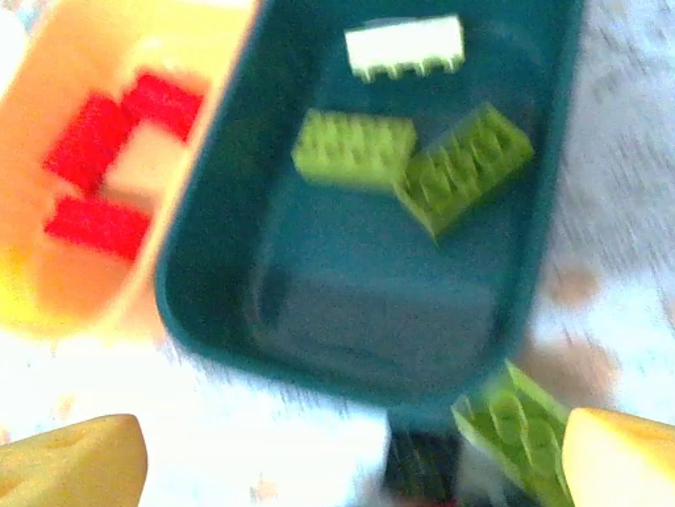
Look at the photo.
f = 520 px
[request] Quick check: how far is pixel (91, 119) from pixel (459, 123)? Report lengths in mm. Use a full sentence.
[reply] The distance separating pixel (91, 119) and pixel (459, 123) is roughly 235 millimetres.
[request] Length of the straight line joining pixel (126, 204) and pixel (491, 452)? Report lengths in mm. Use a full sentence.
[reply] Pixel (491, 452) lies at a distance from pixel (126, 204) of about 264 millimetres.
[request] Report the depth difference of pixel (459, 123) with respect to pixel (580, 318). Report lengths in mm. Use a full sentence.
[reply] Along the optical axis, pixel (459, 123) lies beyond pixel (580, 318) by 52 millimetres.
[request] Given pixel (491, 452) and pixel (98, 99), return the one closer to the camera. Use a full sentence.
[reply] Measured from the camera, the closer of pixel (491, 452) and pixel (98, 99) is pixel (491, 452).
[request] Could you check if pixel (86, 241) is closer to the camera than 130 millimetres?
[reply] no
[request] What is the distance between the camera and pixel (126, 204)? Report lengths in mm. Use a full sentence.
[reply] The range from the camera to pixel (126, 204) is 338 millimetres.
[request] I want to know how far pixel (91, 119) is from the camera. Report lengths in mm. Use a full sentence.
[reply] From the lens, pixel (91, 119) is about 335 millimetres away.
